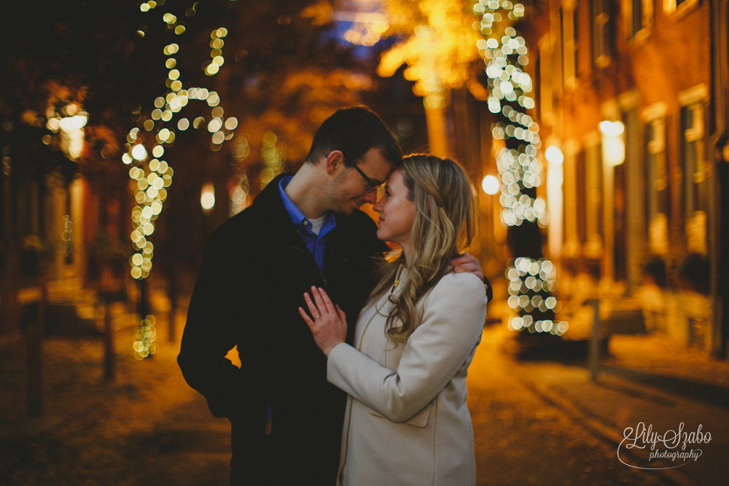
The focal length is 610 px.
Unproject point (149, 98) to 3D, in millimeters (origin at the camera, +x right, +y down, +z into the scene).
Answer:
(-2471, -1664, 6949)

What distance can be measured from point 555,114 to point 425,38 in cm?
528

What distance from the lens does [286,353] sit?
253 cm

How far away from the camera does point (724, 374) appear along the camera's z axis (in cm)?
751

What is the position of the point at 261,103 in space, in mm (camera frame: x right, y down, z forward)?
(-2899, -3914, 17031)

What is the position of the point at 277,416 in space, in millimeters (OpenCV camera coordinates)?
(-360, 718, 2506)

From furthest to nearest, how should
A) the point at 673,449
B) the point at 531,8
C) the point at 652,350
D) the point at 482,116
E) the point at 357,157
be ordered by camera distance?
the point at 482,116, the point at 531,8, the point at 652,350, the point at 673,449, the point at 357,157

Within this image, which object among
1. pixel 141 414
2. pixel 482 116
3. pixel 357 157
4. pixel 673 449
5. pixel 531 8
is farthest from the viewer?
pixel 482 116

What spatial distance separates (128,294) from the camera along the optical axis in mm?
14461

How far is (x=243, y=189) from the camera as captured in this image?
32219 millimetres

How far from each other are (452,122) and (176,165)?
21.2 feet

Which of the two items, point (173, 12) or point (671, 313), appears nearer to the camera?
point (173, 12)

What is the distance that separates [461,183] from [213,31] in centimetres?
773

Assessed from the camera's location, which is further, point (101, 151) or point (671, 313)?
point (671, 313)

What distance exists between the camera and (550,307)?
958cm

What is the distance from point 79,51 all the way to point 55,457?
3.65 meters

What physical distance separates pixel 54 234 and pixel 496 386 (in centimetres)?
998

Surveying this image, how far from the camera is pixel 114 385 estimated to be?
24.8ft

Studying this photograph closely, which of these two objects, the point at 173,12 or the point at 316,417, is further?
the point at 173,12

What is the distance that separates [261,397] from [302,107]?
17216 mm

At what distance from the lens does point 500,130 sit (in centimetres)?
1068

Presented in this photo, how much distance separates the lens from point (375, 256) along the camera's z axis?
118 inches

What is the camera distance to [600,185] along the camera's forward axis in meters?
13.7
